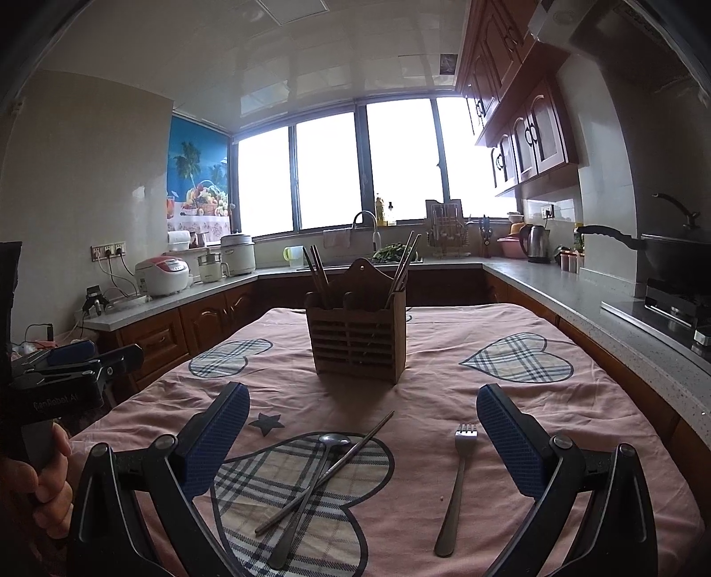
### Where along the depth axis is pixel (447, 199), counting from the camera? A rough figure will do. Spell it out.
Seven feet.

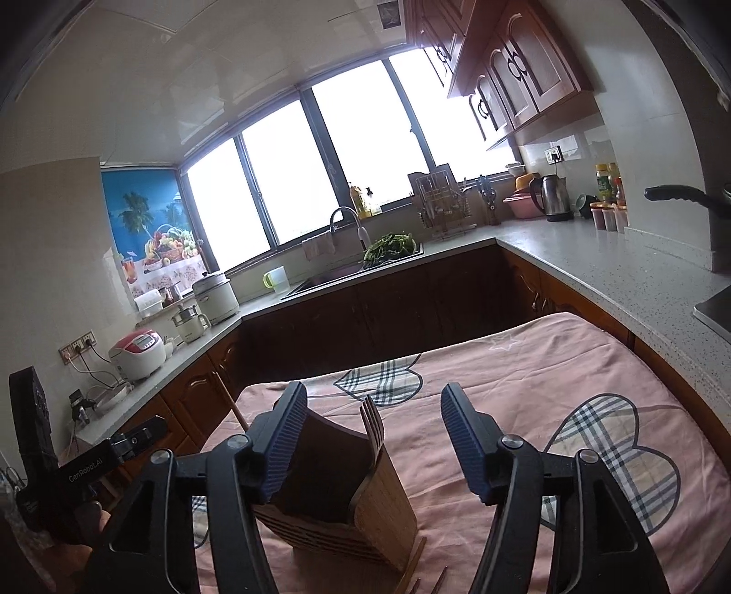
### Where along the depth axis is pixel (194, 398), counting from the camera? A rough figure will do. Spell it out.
Three feet.

